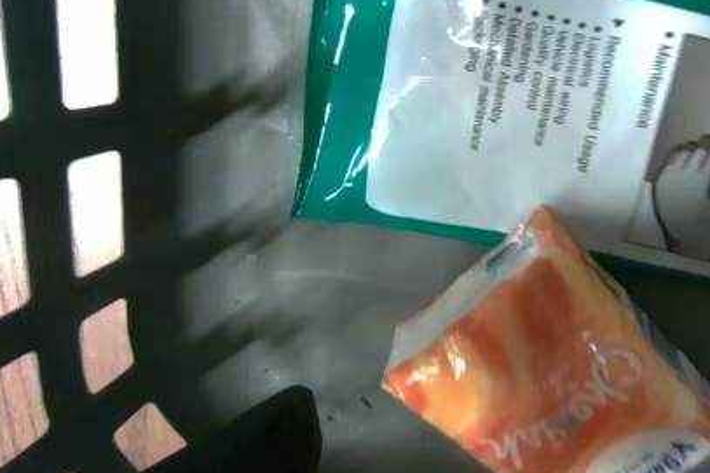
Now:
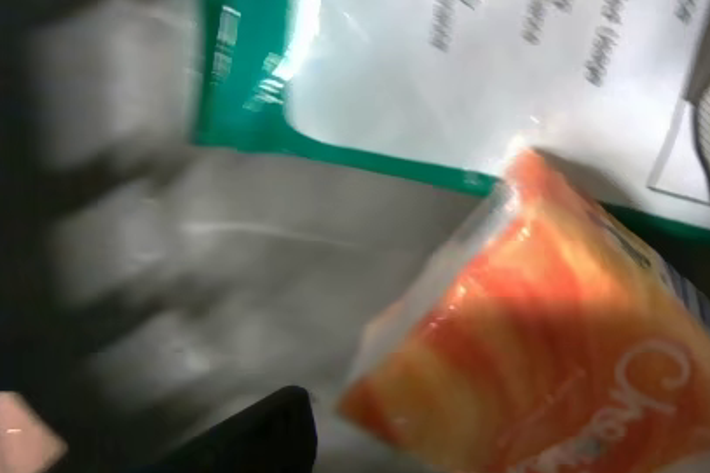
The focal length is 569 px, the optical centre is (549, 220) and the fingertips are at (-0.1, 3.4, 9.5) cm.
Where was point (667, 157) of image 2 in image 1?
[635, 220]
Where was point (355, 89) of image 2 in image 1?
[413, 178]
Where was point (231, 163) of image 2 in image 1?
[312, 230]
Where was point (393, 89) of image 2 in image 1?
[440, 178]
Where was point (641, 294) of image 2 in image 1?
[612, 314]
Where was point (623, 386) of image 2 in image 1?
[595, 379]
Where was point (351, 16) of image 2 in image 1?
[413, 130]
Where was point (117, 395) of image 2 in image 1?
[222, 406]
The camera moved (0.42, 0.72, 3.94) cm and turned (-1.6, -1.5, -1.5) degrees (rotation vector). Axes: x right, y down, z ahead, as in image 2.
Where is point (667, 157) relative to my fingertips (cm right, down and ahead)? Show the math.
In image 1: (635, 220)
Lens distortion: small
With the camera's turn undone = (635, 220) rotated by (1.6, 1.5, 1.5) degrees = (651, 207)
Disparity in y = 207 − 157 = 50 px
Pixels from centre = 207 − 220 = -13 px
Depth = (focal length × move down − pixels from centre × move ahead) / disparity = (569 × 0.72 − (-13) × 3.94) / 50 = (409.68 − (-51.22)) / 50 = 460.9 / 50 = 9.2 cm
Right of the camera = (x − centre x) × depth / focal length = (667 − 549) × 9.2 / 569 = 1.9 cm
Down from the camera = (y − centre y) × depth / focal length = (157 − 220) × 9.2 / 569 = -1.0 cm
Offset = (right, down, depth) − fingertips = (1.9, -1.0, 9.2) − (-0.1, 3.4, 9.5) = (2.0, -4.4, -0.3) cm
Between the fingers? no
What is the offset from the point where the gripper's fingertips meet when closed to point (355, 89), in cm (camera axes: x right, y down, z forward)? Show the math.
In image 1: (413, 178)
Lens distortion: small
With the camera's turn undone = (413, 178) rotated by (1.6, 1.5, 1.5) degrees = (430, 159)
Disparity in x = 430 − 355 = 75 px
Pixels from centre = 430 − 549 = -119 px
Depth = (focal length × move right − pixels from centre × move ahead) / disparity = (569 × 0.42 − (-119) × 3.94) / 75 = (238.98 − (-468.86)) / 75 = 707.84 / 75 = 9.4 cm
Right of the camera = (x − centre x) × depth / focal length = (355 − 549) × 9.4 / 569 = -3.2 cm
Down from the camera = (y − centre y) × depth / focal length = (89 − 220) × 9.4 / 569 = -2.2 cm
Offset = (right, down, depth) − fingertips = (-3.2, -2.2, 9.4) − (-0.1, 3.4, 9.5) = (-3.1, -5.6, -0.1) cm
Between the fingers? no
